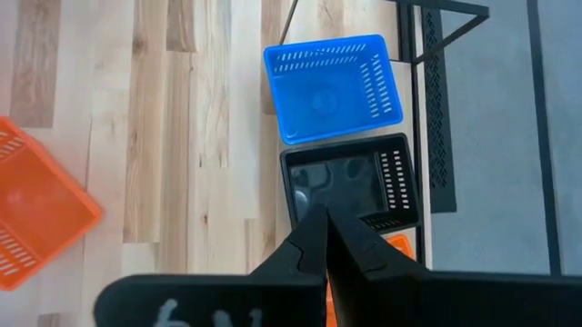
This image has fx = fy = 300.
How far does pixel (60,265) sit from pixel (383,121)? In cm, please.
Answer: 43.8 centimetres
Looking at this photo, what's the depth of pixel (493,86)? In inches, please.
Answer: 61.9 inches
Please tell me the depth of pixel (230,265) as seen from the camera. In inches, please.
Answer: 15.8 inches
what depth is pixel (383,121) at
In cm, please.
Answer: 36.9 centimetres
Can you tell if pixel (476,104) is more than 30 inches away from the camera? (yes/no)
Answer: yes
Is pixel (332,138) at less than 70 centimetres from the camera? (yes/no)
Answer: yes
